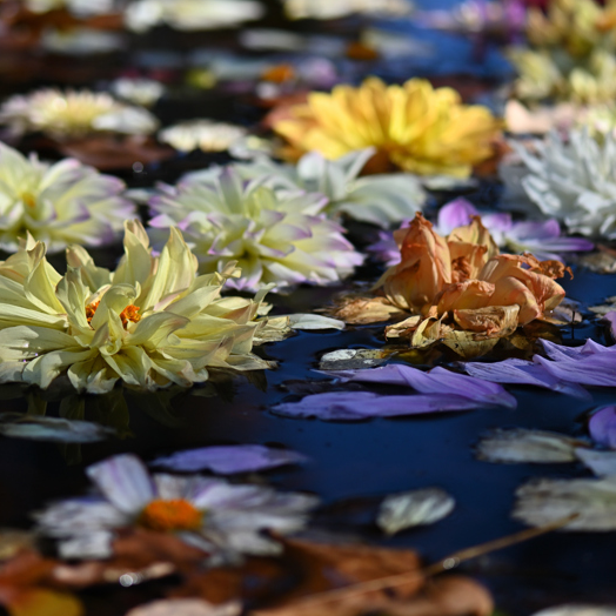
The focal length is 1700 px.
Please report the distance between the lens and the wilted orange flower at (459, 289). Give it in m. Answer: 0.569 m
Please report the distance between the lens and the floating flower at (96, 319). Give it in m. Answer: 0.525 m
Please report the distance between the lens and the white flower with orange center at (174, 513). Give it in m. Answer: 0.473 m
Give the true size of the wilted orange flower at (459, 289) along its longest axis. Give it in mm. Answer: 77 mm
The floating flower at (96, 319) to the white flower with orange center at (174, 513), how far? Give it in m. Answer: 0.077 m
